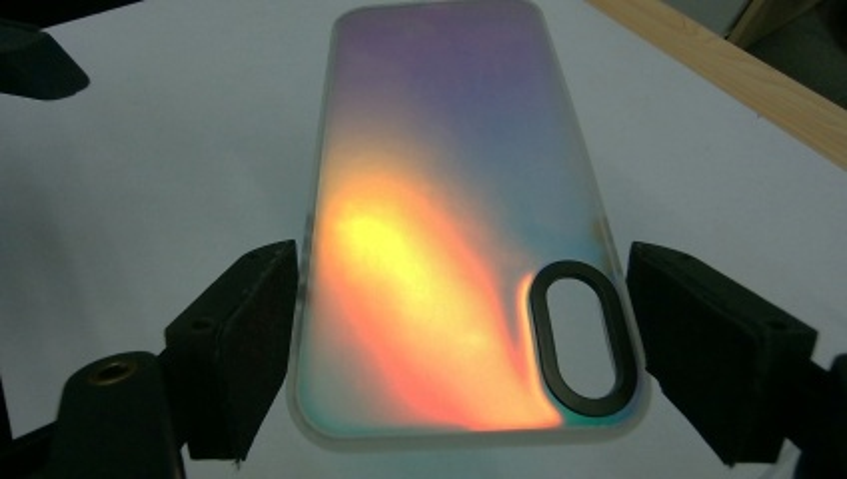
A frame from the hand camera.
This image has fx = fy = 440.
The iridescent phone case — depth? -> 9.0 centimeters
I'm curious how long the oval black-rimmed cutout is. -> 2.8 centimeters
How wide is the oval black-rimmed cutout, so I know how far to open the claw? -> 1.7 centimeters
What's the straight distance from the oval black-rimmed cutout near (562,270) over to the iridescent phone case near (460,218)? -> 2.3 centimeters
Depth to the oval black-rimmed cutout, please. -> 8.4 centimeters
